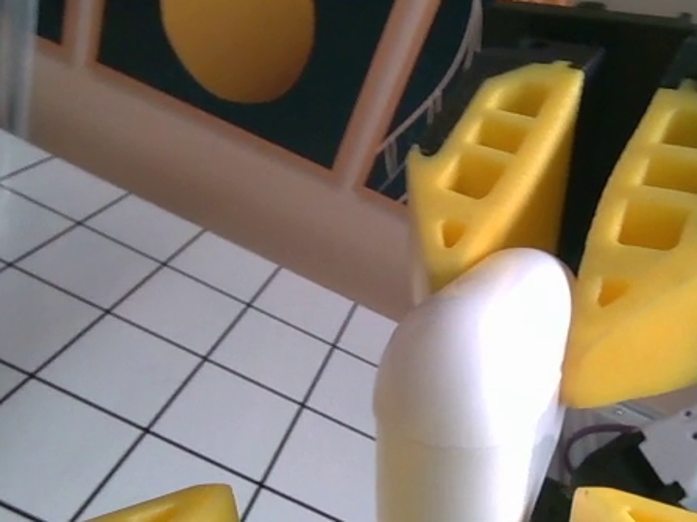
In the depth comparison of pixel <127, 195> and pixel <551, 362>, the closer one is pixel <551, 362>.
In the depth comparison of pixel <290, 485> and pixel <523, 179>, the closer one is pixel <523, 179>.
In the depth comparison of pixel <334, 50> and pixel <630, 485>, the closer one is pixel <630, 485>.
Going straight from pixel <630, 485> to pixel <290, 485> covers two hundred sixty-one millimetres.
Measured point to point, pixel <551, 362> and pixel <328, 61> are six hundred fifty-three millimetres apart.
The distance from the camera to pixel <328, 61> comes out to six hundred ninety-two millimetres.
